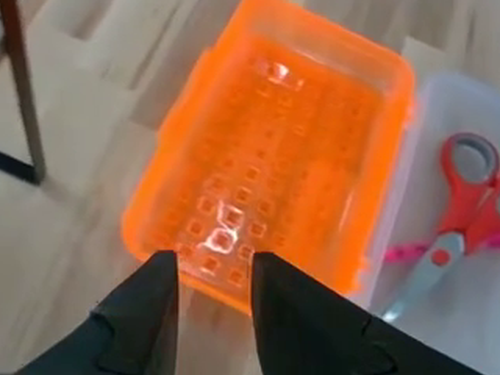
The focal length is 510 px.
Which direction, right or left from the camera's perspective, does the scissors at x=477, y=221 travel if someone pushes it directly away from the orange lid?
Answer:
right
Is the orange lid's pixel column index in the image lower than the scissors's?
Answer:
yes
